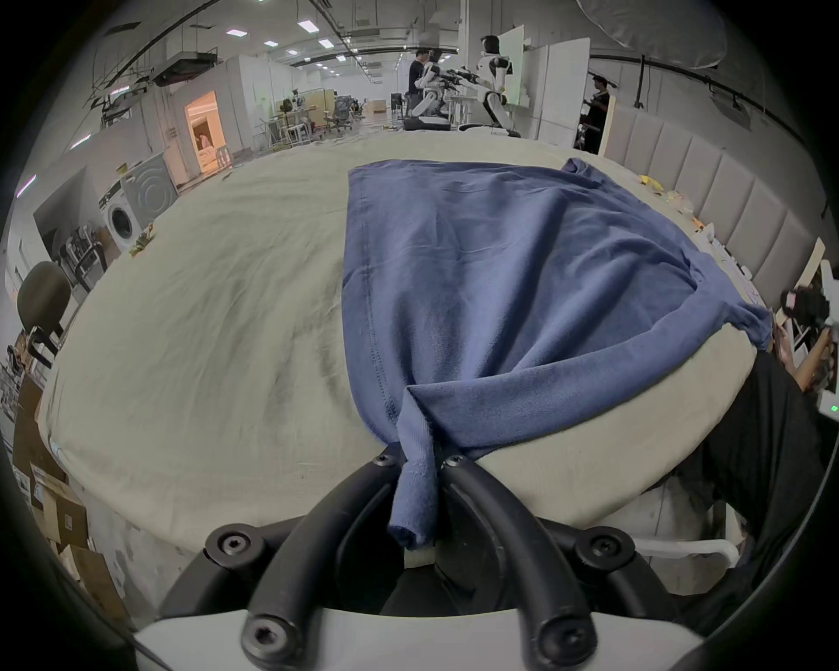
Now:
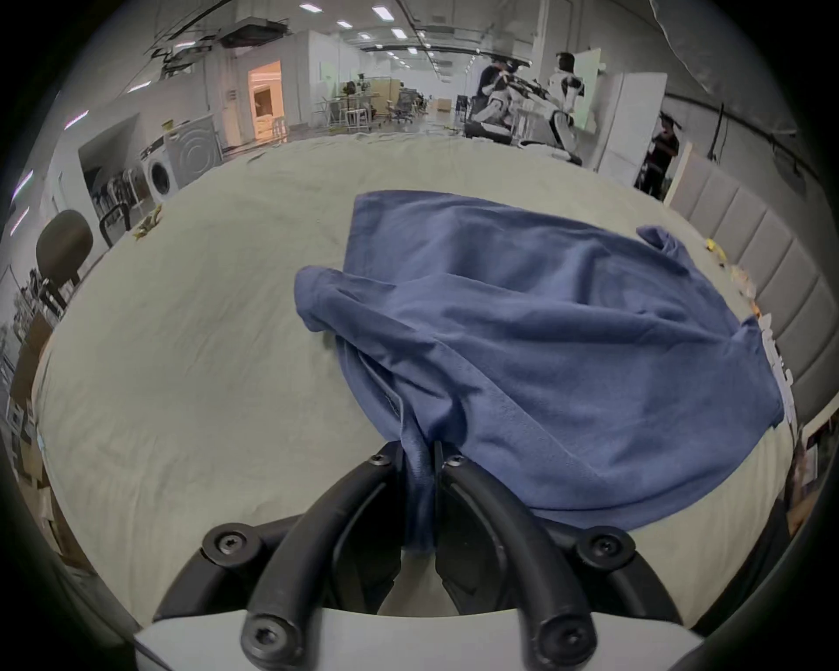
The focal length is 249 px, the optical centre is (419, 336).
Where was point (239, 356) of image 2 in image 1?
[296, 256]
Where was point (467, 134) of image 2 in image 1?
[407, 129]
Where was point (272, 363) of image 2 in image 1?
[324, 251]
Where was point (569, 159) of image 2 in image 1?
[508, 134]
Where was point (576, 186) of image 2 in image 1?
[508, 151]
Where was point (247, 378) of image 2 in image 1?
[308, 262]
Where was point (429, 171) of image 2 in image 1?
[388, 157]
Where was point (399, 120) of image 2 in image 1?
[338, 129]
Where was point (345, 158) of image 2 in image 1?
[316, 159]
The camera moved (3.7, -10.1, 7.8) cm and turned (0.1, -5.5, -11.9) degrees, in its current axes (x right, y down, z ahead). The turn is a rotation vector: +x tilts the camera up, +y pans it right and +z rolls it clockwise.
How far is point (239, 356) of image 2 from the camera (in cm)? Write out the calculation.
In image 1: (296, 256)
Lens distortion: too large to triangulate
Depth by eye ≈ 12.6 cm
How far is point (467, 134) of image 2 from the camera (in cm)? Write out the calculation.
In image 1: (407, 129)
Lens distortion: too large to triangulate
Depth by eye ≈ 280.3 cm
